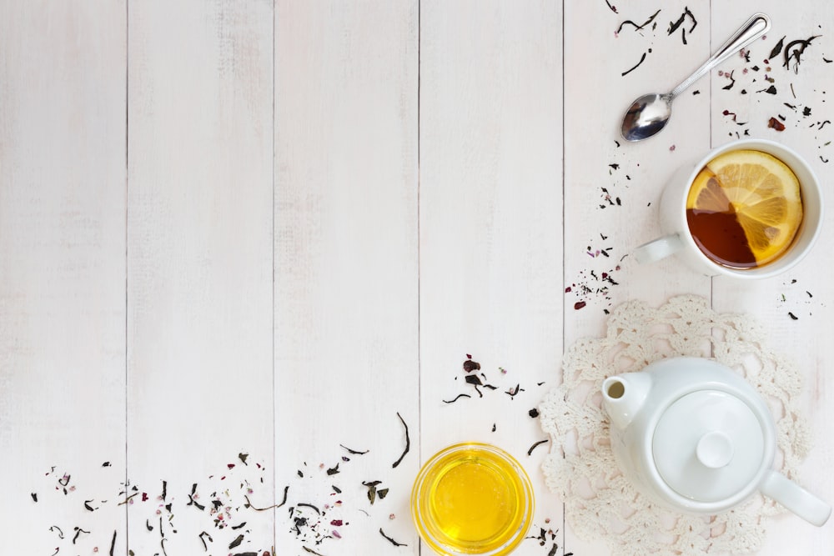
To grasp the teapot lid at (708,446), the gripper must open about 71 mm.
To grasp the white teacup at (690,246), the gripper must open about 87 mm.
The true length of the lemon slice at (752,198), not its pixel size, is 76 mm.
Between the white teacup at (690,246) and the spoon handle at (729,48), the physically larger object is the white teacup.
